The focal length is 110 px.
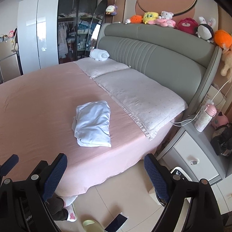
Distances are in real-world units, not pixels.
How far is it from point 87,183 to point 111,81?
2.390 feet

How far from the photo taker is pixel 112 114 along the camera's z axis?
62.4cm

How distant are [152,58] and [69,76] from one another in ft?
2.545

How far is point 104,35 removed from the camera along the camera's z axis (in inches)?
52.86

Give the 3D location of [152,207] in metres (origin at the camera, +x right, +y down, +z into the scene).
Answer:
(0.312, 0.713, 0.632)

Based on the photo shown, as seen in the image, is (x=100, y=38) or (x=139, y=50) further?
(x=100, y=38)

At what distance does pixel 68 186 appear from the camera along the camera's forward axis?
426mm

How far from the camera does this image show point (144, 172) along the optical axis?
870mm

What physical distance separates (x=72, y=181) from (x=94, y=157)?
173 millimetres

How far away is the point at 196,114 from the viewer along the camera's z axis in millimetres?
636

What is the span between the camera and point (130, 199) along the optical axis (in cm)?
67.7

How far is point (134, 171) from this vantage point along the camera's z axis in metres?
0.869

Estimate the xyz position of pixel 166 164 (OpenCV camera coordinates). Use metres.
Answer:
(0.484, 0.436, 0.900)

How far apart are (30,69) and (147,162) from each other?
2.405m

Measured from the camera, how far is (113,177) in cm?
81.0

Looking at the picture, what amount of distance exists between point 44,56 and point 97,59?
48.52 inches

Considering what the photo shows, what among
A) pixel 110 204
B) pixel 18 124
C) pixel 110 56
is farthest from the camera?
pixel 110 56

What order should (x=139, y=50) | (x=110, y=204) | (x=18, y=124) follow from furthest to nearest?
1. (x=139, y=50)
2. (x=110, y=204)
3. (x=18, y=124)

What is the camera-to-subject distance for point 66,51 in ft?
5.877

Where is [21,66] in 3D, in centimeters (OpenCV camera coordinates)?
(-178.6, -102.4, 142.2)

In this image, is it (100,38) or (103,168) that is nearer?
(103,168)

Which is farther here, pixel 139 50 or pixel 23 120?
pixel 139 50

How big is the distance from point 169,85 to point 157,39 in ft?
1.398
